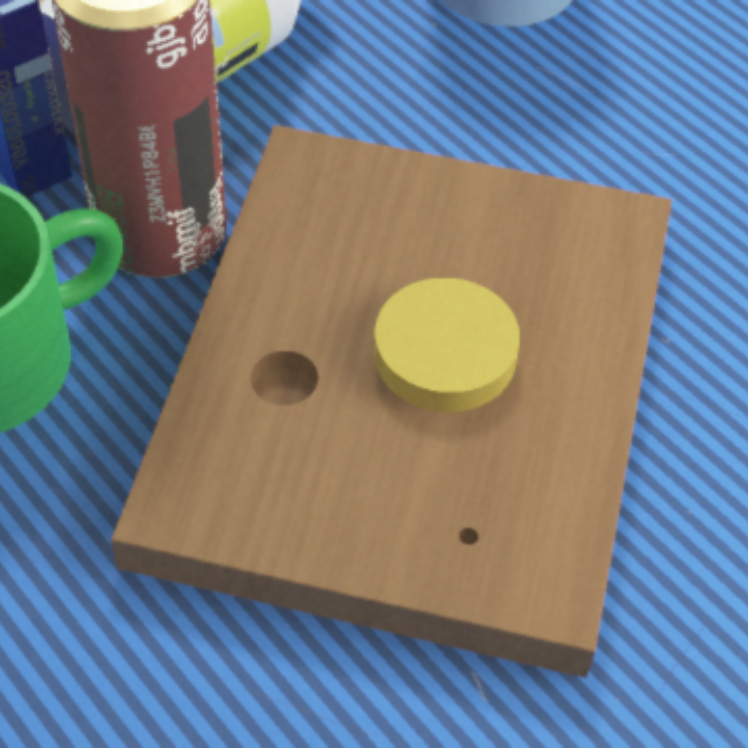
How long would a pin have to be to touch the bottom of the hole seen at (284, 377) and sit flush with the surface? about 1.0 cm
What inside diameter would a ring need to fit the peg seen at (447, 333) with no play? about 5.2 cm
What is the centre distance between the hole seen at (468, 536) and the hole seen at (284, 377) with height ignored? about 9.0 cm
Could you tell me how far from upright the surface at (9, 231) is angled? about 0 deg
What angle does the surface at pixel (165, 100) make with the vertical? about 0 deg
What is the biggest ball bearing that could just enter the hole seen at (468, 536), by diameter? about 0.7 cm
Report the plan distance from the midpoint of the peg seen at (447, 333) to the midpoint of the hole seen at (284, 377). about 5.9 cm
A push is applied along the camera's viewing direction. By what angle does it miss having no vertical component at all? about 54 deg
